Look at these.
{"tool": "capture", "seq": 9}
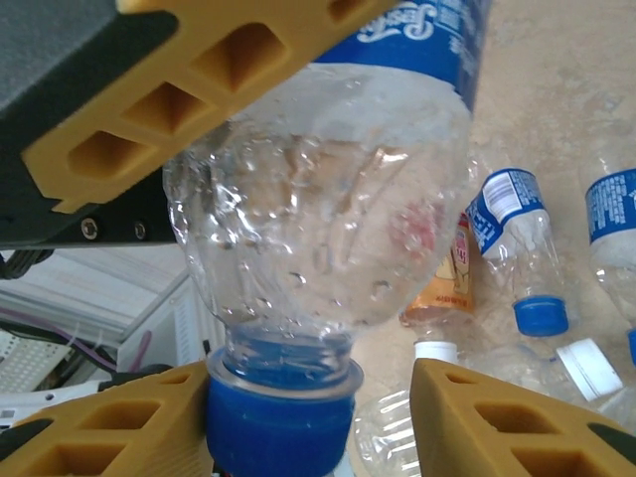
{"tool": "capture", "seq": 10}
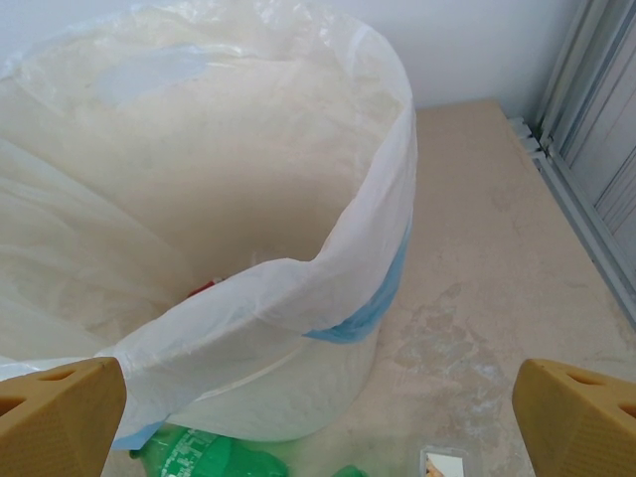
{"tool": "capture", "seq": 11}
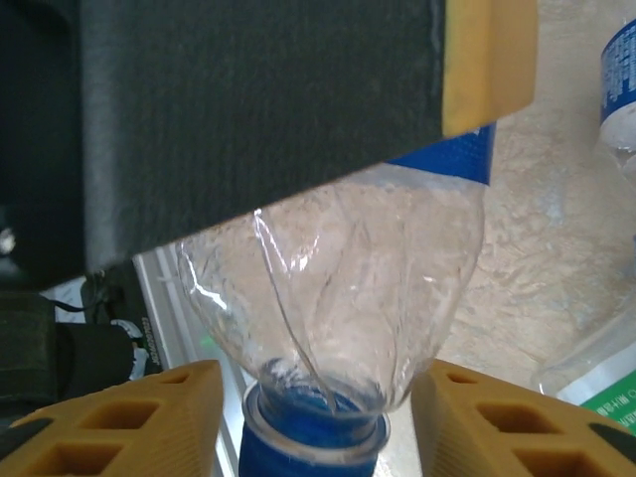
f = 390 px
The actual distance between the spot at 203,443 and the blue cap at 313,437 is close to 0.9 inches.
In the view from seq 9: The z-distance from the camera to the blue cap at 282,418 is 2.7 inches.
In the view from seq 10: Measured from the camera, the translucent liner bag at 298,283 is 5.2 inches away.
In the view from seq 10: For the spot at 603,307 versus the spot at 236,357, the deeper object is the spot at 603,307.
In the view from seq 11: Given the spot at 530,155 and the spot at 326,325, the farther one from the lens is the spot at 530,155.
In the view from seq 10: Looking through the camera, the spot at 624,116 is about 17.9 inches away.
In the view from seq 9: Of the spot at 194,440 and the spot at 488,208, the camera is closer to the spot at 194,440.
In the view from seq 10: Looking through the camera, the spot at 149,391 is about 4.9 inches away.
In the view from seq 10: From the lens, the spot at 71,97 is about 10.8 inches away.
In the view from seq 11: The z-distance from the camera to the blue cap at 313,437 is 3.0 inches.
